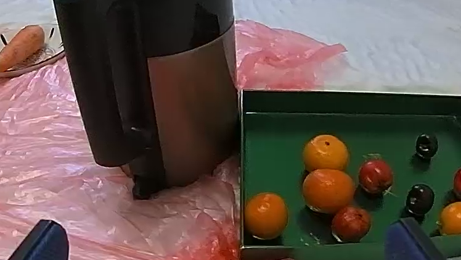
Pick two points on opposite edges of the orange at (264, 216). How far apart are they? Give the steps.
True size: about 3.6 cm
Edge pixels: (243, 216), (288, 216)
Size in the image = 288 - 243 = 45 px
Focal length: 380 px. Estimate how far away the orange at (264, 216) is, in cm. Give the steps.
Depth = focal length * true size / size in the image = 380 * 3.6 / 45 = 30.4 cm
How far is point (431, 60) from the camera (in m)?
0.57
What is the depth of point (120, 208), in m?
0.32
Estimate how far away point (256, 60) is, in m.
0.47
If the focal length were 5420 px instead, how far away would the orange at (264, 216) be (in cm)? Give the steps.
Depth = focal length * true size / size in the image = 5420 * 3.6 / 45 = 433.6 cm
